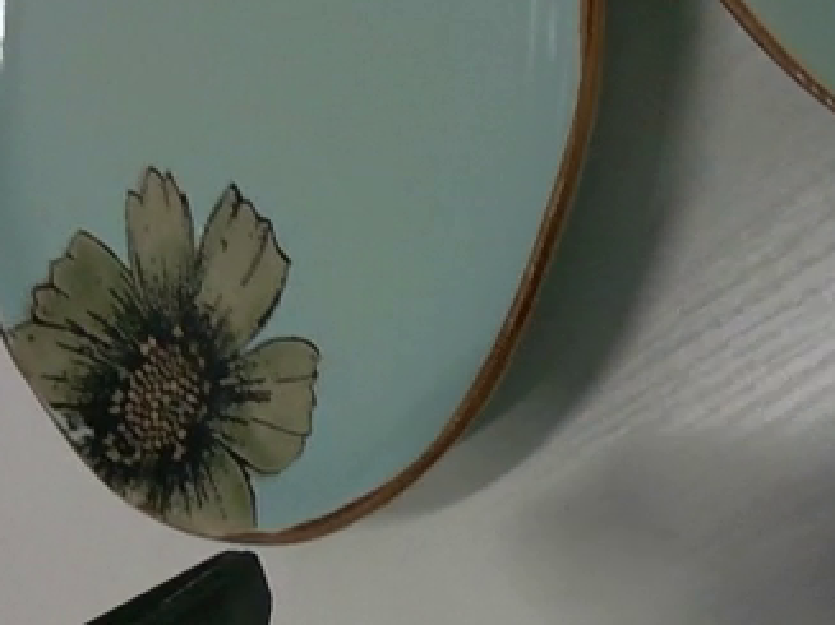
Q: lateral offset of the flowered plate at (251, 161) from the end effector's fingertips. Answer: Left: 63 mm.
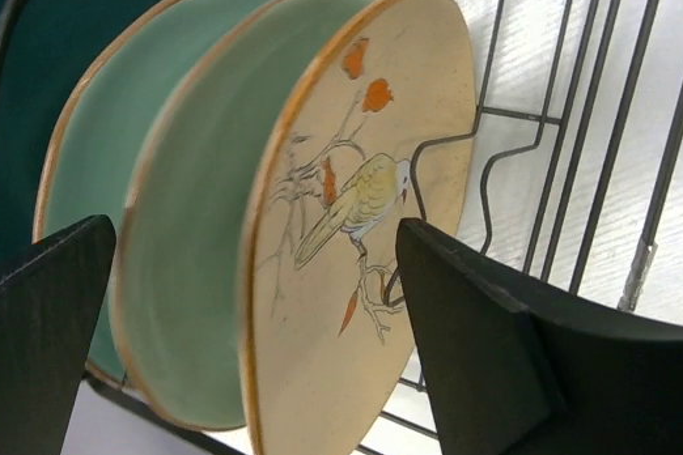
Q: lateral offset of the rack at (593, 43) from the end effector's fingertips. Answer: Right: 168 mm.
